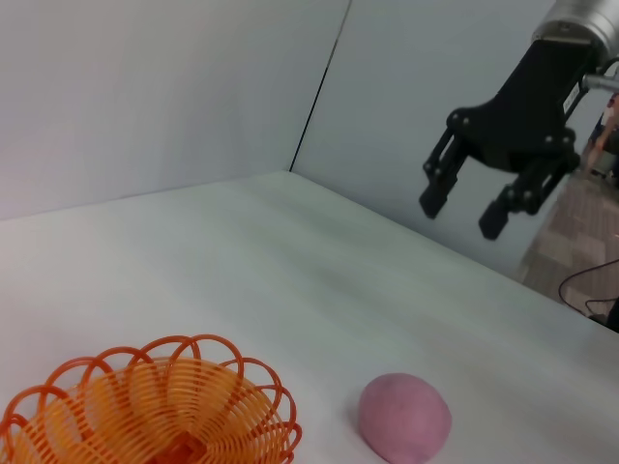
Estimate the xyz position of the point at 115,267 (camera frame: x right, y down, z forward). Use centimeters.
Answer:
(-15.9, 2.8, 50.2)

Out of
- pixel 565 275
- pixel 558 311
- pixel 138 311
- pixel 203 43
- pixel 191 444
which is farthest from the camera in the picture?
pixel 565 275

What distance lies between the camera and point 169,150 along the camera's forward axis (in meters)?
0.66

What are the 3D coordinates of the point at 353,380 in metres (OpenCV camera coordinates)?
(0.040, 0.116, 0.470)

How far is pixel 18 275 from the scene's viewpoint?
44.7 cm

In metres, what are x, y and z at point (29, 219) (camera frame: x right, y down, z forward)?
(-0.242, -0.013, 0.527)

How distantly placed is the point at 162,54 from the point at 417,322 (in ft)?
1.20

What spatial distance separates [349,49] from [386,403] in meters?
0.60

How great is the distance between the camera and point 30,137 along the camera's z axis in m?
0.49

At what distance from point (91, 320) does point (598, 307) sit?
2.61 meters

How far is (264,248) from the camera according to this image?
639mm

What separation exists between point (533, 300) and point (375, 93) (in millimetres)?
359

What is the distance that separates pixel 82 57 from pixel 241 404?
1.049 feet

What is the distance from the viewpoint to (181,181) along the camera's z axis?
2.309ft

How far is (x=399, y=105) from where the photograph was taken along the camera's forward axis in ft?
2.76

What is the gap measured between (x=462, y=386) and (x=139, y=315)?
282mm

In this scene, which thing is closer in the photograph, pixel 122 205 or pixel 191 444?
pixel 191 444

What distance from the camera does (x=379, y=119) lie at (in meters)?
0.86

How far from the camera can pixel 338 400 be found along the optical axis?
1.442 ft

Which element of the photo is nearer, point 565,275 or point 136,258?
point 136,258

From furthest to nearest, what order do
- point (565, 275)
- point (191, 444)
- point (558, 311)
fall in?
point (565, 275), point (558, 311), point (191, 444)

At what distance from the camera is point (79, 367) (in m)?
0.38

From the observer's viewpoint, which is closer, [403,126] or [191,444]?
[191,444]
